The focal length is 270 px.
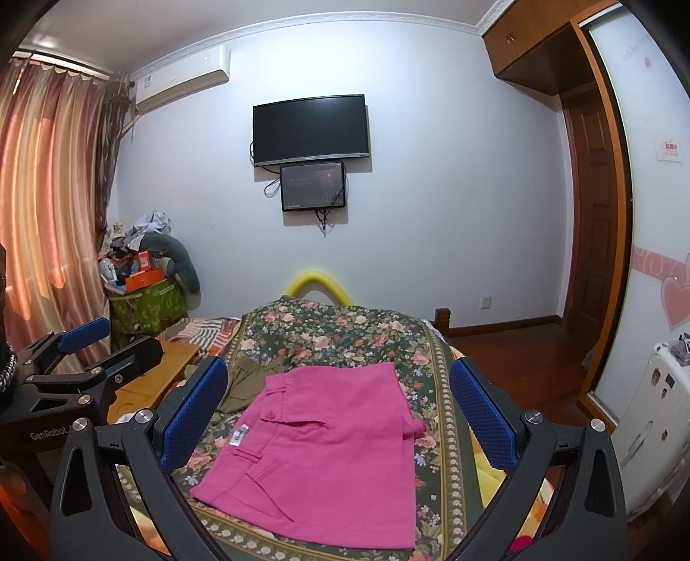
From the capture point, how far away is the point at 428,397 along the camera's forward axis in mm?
532

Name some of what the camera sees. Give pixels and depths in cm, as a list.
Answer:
- orange box (145, 275): 136.3 cm
- green laundry basket (147, 301): 138.4 cm

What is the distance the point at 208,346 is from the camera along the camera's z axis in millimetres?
1056

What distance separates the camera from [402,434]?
41.8 cm

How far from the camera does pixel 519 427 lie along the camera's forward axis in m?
0.062

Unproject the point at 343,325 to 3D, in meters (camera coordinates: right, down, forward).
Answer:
(0.019, 0.139, 0.942)

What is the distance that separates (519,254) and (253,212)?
1.970 meters

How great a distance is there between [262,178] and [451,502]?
1814mm

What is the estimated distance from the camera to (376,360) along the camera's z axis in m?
0.700

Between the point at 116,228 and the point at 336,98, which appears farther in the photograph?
the point at 116,228

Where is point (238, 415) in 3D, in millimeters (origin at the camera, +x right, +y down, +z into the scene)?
(-214, 277, 496)

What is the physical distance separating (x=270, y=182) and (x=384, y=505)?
174.1 cm

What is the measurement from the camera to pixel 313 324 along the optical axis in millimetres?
936

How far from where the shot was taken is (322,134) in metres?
1.456

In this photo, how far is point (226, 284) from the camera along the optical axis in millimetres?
1810

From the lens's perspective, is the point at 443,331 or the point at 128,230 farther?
the point at 128,230

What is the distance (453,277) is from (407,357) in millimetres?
1267

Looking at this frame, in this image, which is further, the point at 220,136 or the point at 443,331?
the point at 220,136
